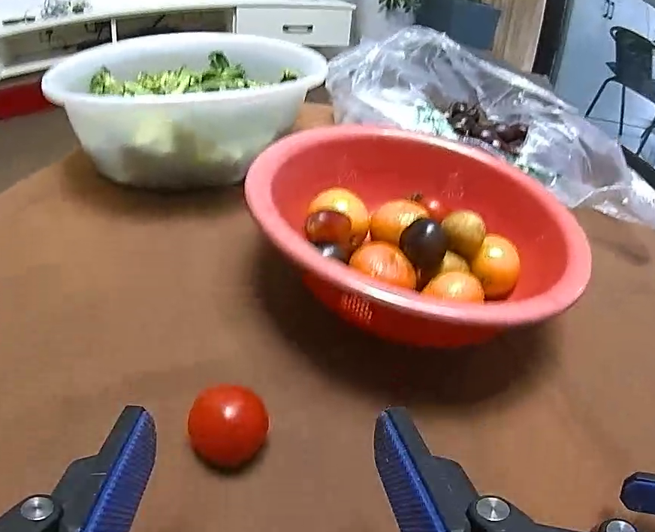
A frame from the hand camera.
depth reading for the spot at pixel 67,7: 1.554 m
the spot at pixel 508,47 depth from viewpoint: 2.342 m
the spot at pixel 644,358 to the spot at pixel 436,225 straight line: 0.177 m
